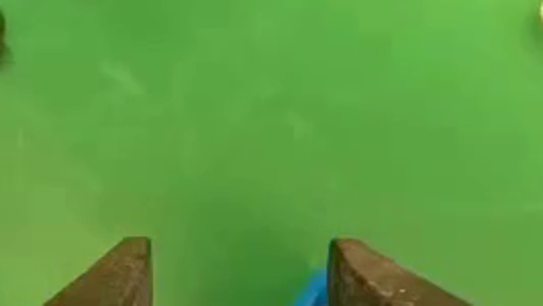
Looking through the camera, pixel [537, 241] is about 305 mm away.
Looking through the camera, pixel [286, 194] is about 303 mm away.
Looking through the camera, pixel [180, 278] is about 296 mm away.
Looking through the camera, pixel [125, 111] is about 306 mm away.
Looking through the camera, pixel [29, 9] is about 312 mm away.
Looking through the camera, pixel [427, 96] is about 313 mm away.
